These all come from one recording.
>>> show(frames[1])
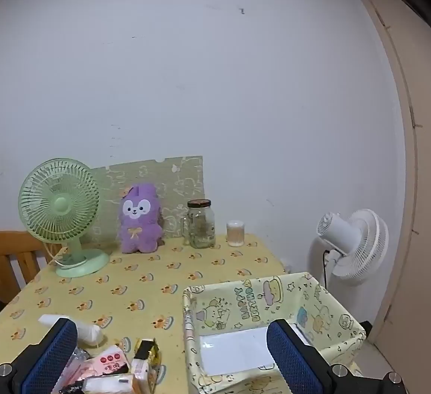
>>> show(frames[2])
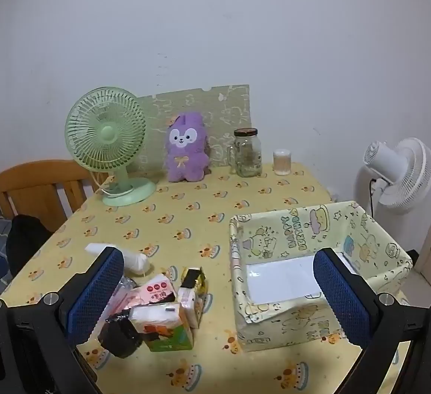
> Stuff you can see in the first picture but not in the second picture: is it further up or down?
up
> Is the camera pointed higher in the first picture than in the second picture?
yes
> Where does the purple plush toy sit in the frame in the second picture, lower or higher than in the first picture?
higher
